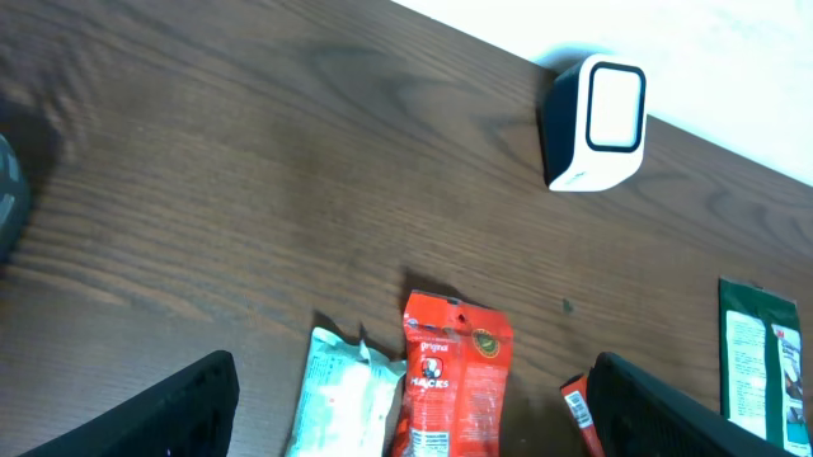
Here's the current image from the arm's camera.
Operator: how far is the green packet located at <351, 373> off the gripper centerline, left or right?
Robot: 45 millimetres left
Operator: how far is the larger red snack packet located at <459, 331> off the gripper centerline, left or right?
Robot: 43 millimetres right
Operator: What is the forward (approach-axis) distance from the jaw tips to the green packet located at <351, 373>?
Robot: approx. 165 millimetres
Operator: How far does the hand need to go straight ahead to be even with the larger red snack packet located at <459, 331>?
Robot: approx. 208 millimetres
